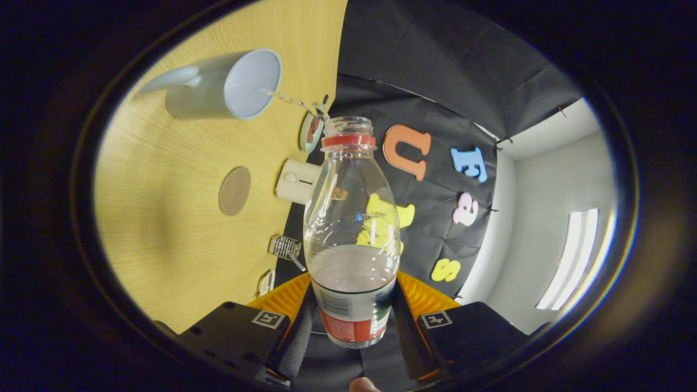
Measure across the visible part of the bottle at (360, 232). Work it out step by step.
True span ~ 5.6 cm
Edge pixels: (304, 232), (399, 232)
Span in pixels = 399 - 304 = 95 px
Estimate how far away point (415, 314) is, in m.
0.075
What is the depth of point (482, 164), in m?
1.112
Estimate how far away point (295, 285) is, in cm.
11.1
